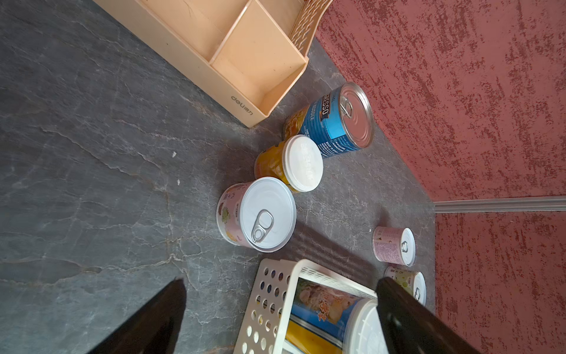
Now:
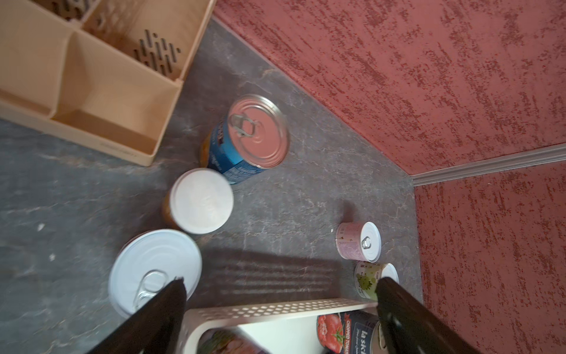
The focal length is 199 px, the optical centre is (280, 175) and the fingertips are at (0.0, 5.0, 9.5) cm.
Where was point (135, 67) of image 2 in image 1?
[280, 37]
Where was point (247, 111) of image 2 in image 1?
[348, 96]
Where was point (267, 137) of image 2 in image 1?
[359, 122]
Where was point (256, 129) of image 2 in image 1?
[353, 113]
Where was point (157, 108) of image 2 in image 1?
[275, 79]
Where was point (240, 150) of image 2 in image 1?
[344, 125]
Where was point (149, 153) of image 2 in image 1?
[265, 114]
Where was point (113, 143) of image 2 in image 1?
[243, 97]
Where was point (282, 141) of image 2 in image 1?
[368, 129]
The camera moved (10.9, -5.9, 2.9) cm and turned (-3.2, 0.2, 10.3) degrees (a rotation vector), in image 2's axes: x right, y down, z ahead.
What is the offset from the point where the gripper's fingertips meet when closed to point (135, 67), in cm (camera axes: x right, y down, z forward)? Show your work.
Match in image 1: (280, 37)
Lens distortion: small
With the camera's turn undone = (280, 37) rotated by (3.2, -0.2, -10.3) degrees = (253, 22)
Disparity in x = 253 − 135 = 118 px
Pixels from centre = 253 − 280 = -27 px
Depth = (focal length × move right − pixels from centre × move ahead) / disparity = (199 × 10.9 − (-27) × 2.9) / 118 = (2169.1 − (-78.3)) / 118 = 2247.4 / 118 = 19.0 cm
Right of the camera ≈ -13.9 cm
Down from the camera ≈ -9.6 cm
From the fingertips = (right, down, depth) − fingertips = (-13.9, -9.6, 19.0) − (0.0, 5.0, 9.5) = (-13.9, -14.6, 9.5) cm
Would the fingertips close on that exact spot? no
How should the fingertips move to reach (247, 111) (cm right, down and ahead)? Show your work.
Match in image 1: (348, 96)
Lens distortion: small
With the camera's turn undone = (348, 96) rotated by (3.2, -0.2, -10.3) degrees = (332, 72)
Disparity in x = 332 − 247 = 85 px
Pixels from centre = 332 − 280 = 52 px
Depth = (focal length × move right − pixels from centre × move ahead) / disparity = (199 × 10.9 − 52 × 2.9) / 85 = (2169.1 − 150.8) / 85 = 2018.3 / 85 = 23.7 cm
Right of the camera ≈ -4.0 cm
Down from the camera ≈ -7.2 cm
From the fingertips = (right, down, depth) − fingertips = (-4.0, -7.2, 23.7) − (0.0, 5.0, 9.5) = (-4.0, -12.2, 14.2) cm
Would the fingertips close on that exact spot? no
